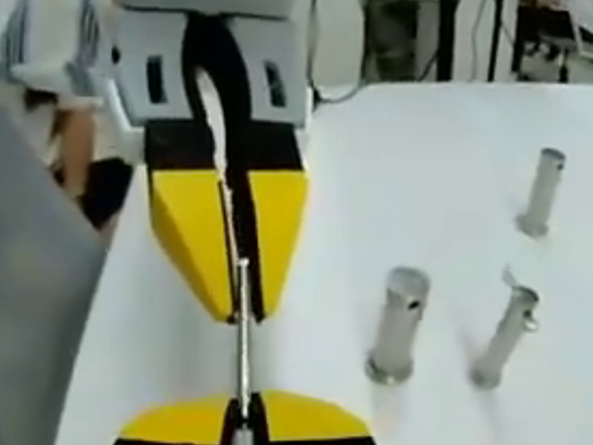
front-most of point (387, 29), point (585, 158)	Point (585, 158)
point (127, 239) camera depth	12 inches
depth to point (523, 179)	15 inches
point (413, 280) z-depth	8 inches
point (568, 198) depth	14 inches
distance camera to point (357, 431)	4 inches
